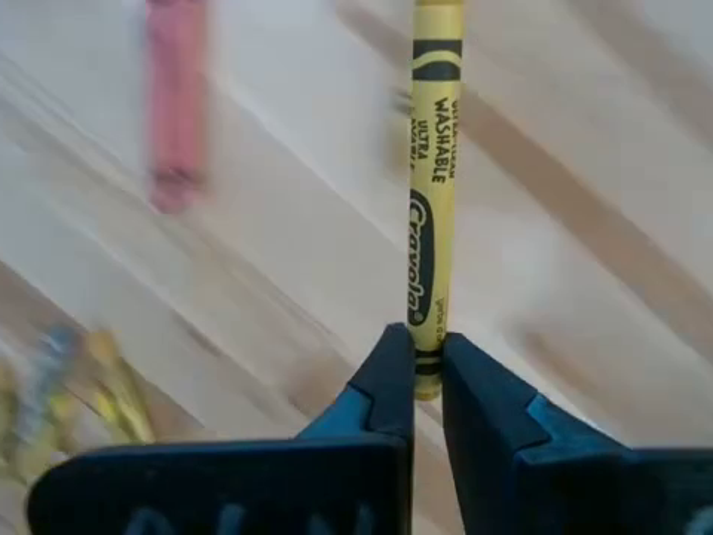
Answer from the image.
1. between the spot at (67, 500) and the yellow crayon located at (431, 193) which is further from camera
The yellow crayon located at (431, 193), by depth.
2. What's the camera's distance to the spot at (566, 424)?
Close to 6.4 centimetres.
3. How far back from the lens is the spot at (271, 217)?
Depth: 18.3 centimetres.
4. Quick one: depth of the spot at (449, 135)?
Around 8.7 centimetres.
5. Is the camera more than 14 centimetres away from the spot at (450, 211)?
no
